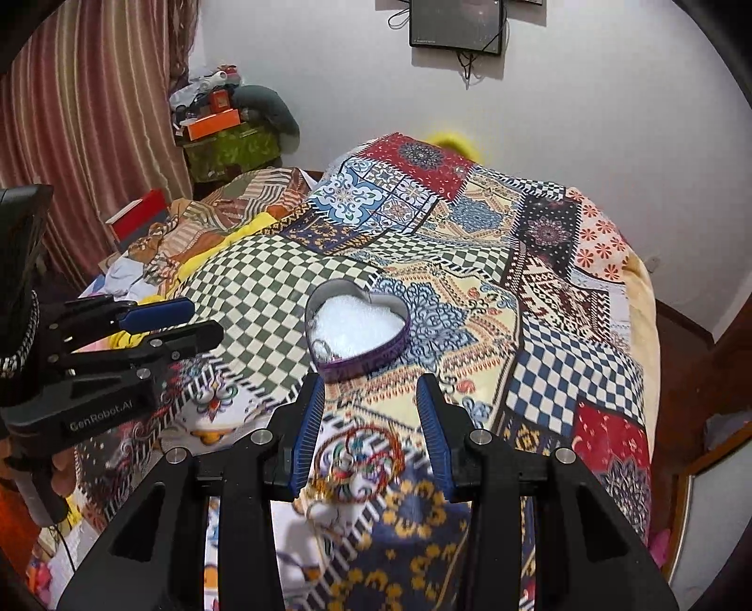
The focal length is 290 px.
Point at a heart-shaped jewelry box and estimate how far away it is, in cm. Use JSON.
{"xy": [335, 370], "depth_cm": 24.6}
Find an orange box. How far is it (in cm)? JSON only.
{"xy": [212, 124], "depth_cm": 110.5}
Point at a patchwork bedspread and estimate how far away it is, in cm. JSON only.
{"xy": [513, 277], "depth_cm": 36.9}
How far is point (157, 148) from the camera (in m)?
1.203
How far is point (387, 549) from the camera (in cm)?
13.4
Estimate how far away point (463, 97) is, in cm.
99.6
